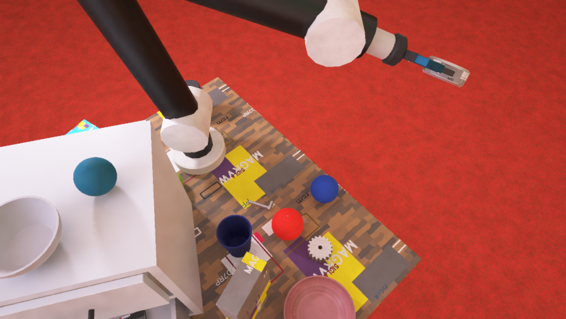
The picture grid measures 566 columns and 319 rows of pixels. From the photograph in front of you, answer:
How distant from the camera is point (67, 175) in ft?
1.83

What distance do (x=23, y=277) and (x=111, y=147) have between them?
21.6cm

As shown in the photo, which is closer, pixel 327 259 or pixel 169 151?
pixel 327 259

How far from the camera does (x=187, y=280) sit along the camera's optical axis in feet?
2.13

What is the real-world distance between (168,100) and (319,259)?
46.0cm

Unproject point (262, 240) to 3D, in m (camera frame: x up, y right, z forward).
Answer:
(-0.183, -0.047, 0.817)

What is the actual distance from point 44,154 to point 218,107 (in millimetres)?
525

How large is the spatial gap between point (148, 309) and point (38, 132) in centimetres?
166.7

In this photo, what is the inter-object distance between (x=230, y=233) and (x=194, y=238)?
0.275 ft

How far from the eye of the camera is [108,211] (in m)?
0.52

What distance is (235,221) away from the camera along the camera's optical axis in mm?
770

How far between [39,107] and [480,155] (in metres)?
2.40

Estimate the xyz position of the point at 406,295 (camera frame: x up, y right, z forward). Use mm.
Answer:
(-545, 494, 1438)

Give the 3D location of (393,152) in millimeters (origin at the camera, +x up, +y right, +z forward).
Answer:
(37, 564, 1828)

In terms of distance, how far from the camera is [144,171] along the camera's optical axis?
1.829ft

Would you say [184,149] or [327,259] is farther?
[184,149]

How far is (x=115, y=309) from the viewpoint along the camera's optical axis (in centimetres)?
54.9

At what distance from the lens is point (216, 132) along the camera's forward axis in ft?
3.11

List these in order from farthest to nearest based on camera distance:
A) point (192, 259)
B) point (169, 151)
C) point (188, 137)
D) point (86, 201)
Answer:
1. point (169, 151)
2. point (188, 137)
3. point (192, 259)
4. point (86, 201)

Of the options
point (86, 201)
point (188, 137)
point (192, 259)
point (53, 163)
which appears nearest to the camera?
point (86, 201)

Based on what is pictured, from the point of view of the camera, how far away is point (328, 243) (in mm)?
791

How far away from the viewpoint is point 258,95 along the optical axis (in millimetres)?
2062
